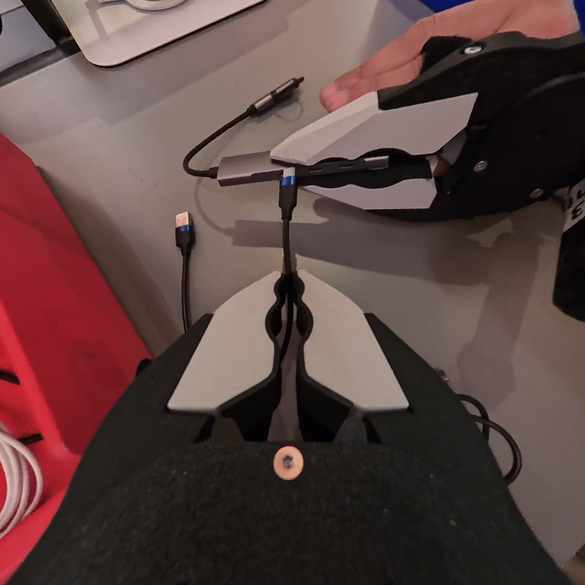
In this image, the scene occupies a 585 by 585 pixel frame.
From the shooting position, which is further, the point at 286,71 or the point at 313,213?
the point at 286,71

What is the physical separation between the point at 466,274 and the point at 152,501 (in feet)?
0.720

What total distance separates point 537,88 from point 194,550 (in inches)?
7.06

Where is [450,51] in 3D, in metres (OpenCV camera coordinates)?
(0.072, -0.109, 0.111)

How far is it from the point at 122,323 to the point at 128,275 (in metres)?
0.048

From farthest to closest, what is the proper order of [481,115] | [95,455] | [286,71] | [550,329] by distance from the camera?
[286,71] → [550,329] → [481,115] → [95,455]

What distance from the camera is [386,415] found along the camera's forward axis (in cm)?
6.2

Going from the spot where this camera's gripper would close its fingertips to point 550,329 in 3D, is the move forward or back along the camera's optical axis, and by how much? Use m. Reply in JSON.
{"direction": "forward", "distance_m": 0.032}

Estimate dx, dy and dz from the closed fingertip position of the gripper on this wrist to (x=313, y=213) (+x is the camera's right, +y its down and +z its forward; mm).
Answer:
(19, -56, 63)

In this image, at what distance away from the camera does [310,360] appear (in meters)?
0.076

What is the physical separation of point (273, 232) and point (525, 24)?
6.55 inches

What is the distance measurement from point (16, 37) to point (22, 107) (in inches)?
4.38

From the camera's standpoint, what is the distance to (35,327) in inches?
3.54

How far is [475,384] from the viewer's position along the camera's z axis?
16.7 centimetres

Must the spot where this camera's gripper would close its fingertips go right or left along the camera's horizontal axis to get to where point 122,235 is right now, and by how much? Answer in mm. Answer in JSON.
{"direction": "left", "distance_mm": 140}

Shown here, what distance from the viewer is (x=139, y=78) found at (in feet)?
0.830

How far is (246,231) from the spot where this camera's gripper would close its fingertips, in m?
0.081

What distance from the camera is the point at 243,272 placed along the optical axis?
193 millimetres

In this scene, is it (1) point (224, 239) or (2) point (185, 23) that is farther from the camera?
(2) point (185, 23)

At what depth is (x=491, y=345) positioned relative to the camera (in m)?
0.173

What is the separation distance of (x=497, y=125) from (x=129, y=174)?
0.265 meters

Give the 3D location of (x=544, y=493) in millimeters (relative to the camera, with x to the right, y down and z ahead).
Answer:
(153, 122, 149)

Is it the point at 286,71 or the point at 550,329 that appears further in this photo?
the point at 286,71

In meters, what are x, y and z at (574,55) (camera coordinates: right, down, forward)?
(0.105, -0.088, 0.092)

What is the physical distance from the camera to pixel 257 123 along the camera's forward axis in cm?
23.3

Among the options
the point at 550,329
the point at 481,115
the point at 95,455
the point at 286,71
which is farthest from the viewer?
the point at 286,71

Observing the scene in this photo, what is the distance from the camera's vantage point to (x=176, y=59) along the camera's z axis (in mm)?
259
